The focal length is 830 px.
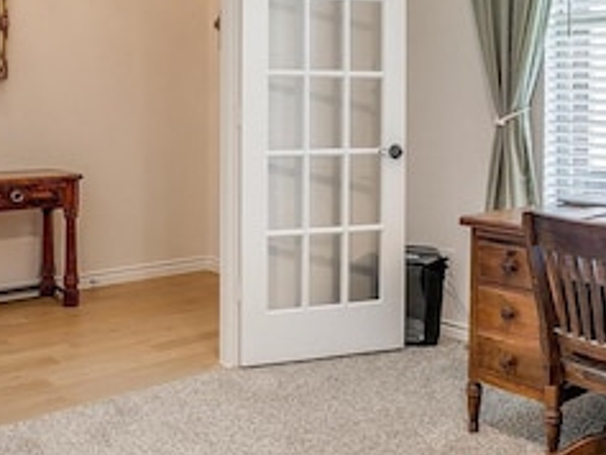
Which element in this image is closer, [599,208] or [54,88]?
[599,208]

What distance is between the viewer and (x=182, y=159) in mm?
5806

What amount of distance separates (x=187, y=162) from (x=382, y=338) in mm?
2386

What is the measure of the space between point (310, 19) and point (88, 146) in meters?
2.21

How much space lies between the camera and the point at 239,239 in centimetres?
374

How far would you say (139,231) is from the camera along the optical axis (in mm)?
5657

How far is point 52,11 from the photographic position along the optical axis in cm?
512

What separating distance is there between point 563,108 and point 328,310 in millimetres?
1422

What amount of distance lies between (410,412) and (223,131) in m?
1.47

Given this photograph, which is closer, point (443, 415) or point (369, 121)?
point (443, 415)

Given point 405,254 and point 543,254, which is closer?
point 543,254

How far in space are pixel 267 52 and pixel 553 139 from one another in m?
1.37

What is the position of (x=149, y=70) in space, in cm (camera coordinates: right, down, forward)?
(-104, -108, 557)

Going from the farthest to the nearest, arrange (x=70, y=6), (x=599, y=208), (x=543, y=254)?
(x=70, y=6), (x=599, y=208), (x=543, y=254)

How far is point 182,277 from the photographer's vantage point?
578 cm

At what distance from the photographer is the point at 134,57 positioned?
18.0 ft

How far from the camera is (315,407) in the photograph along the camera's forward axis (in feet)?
10.9

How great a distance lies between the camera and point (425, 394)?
3441 mm

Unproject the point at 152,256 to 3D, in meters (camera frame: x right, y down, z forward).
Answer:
(-1.02, 0.18, 5.74)

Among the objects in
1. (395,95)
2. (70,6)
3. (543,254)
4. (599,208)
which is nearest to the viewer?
(543,254)

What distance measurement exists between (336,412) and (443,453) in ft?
1.66

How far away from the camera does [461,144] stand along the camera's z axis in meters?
4.08

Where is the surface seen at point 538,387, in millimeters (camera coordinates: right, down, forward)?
(791, 522, 2846)
